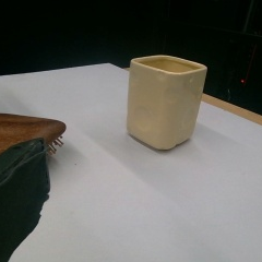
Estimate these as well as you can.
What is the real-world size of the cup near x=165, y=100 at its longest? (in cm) 13.6 cm
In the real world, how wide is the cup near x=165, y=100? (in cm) 9.4 cm
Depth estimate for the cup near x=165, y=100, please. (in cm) 28.0 cm
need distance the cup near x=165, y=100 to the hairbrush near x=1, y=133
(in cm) 18.0 cm
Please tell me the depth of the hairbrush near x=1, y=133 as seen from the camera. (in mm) 241 mm
